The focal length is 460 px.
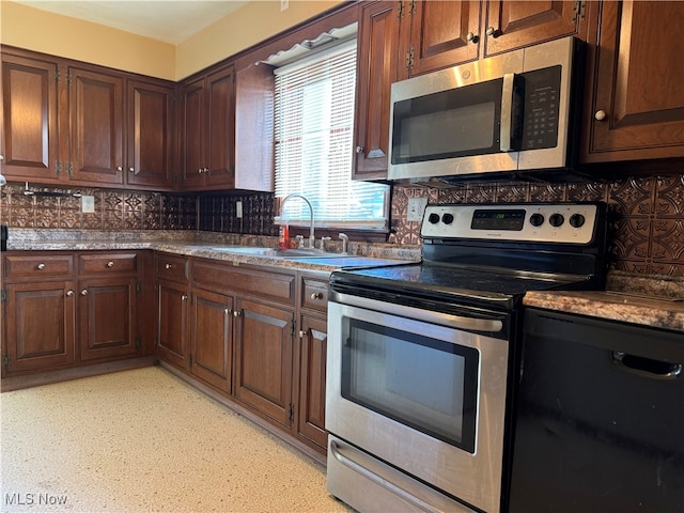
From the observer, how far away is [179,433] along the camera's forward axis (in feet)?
7.69

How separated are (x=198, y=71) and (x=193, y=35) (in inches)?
12.7

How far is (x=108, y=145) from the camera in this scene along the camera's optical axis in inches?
139

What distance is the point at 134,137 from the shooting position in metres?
3.64

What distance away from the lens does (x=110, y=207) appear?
377 cm

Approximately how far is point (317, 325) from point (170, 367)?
1750 millimetres

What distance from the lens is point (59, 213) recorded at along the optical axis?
11.6 ft

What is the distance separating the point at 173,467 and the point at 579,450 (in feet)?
5.42

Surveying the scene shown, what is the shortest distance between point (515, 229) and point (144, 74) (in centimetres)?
325

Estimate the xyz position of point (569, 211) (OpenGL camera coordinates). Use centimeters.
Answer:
(80, 16, -162)

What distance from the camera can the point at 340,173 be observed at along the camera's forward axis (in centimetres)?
283

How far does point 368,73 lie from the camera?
2158 mm

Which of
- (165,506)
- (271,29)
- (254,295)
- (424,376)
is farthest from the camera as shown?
(271,29)

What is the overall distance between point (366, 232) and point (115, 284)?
1879mm

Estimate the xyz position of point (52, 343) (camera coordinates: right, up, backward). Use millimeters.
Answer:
(-1898, -572, -3012)

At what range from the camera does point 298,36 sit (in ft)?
8.73

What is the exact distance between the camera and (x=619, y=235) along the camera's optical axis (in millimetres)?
1617

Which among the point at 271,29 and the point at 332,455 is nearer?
the point at 332,455

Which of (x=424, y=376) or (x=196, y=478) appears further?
(x=196, y=478)

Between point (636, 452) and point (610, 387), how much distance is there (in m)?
0.16

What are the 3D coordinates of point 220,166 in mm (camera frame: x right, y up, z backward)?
(-870, 648, -3289)

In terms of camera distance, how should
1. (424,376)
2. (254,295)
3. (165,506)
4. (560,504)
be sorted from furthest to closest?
(254,295) → (165,506) → (424,376) → (560,504)

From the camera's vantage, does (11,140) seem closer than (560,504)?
No
